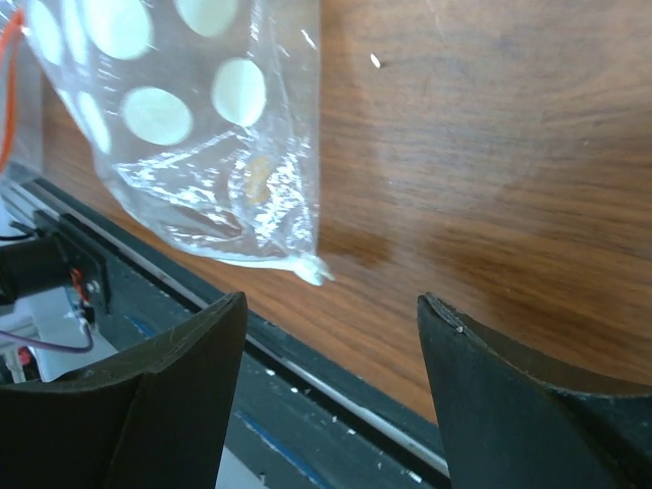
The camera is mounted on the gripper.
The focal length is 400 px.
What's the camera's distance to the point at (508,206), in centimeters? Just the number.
14.9
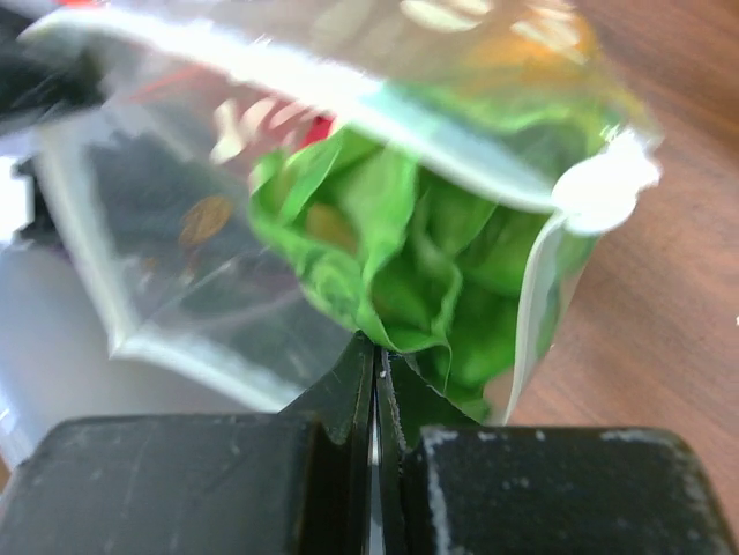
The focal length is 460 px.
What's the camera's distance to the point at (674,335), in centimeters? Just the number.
29.0
